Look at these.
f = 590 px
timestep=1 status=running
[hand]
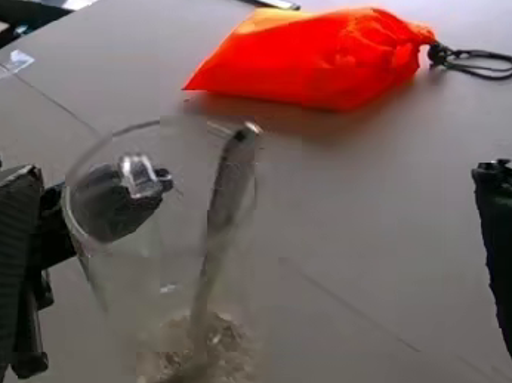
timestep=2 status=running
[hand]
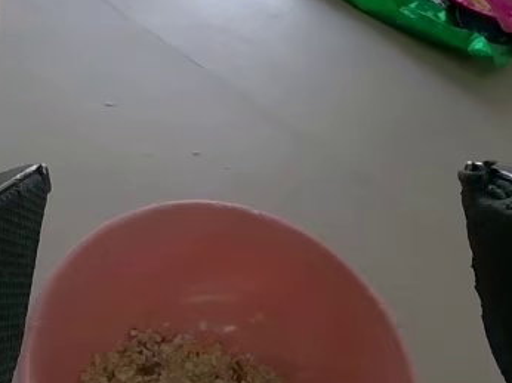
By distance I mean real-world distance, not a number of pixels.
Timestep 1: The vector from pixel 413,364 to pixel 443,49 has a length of 30.1 cm.
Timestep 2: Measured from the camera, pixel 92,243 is 20.0 cm away.
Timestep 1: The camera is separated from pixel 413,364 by 32.2 cm.
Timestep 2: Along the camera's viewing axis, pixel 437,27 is 50.8 cm out.
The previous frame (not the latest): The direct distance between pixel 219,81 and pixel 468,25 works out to 24.2 cm.
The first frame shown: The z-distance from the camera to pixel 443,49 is 52.0 cm.
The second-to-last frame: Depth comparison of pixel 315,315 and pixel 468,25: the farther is pixel 468,25.
